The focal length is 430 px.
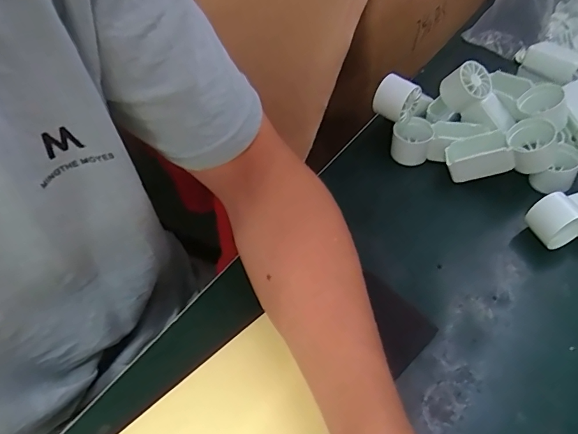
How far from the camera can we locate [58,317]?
1.047ft

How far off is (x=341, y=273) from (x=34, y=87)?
0.200 meters

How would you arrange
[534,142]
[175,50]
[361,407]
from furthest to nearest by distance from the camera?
[534,142] > [175,50] > [361,407]

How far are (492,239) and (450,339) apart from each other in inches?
4.27

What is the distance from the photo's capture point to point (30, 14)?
206 mm

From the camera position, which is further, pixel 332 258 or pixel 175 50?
pixel 332 258

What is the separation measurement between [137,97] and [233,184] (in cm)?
9.7

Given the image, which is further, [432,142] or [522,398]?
[432,142]

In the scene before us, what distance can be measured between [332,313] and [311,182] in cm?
10.8

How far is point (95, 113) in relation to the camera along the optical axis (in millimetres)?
252

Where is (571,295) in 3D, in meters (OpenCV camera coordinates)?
(0.229, 0.063, 0.325)

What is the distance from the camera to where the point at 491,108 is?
0.403 meters

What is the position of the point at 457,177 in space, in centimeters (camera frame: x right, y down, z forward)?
(16.4, -3.9, 40.2)

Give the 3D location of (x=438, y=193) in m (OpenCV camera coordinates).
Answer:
(0.148, -0.023, 0.409)

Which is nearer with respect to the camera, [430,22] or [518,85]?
[518,85]

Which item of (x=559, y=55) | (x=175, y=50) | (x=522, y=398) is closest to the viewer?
(x=175, y=50)

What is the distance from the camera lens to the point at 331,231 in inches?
12.00

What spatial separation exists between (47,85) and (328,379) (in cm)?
21.8

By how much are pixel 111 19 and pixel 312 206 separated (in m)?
0.166

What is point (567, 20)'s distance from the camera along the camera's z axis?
0.496 meters

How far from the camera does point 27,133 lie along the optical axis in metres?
0.238

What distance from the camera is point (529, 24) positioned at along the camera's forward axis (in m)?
0.486

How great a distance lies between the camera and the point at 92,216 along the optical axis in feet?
0.960
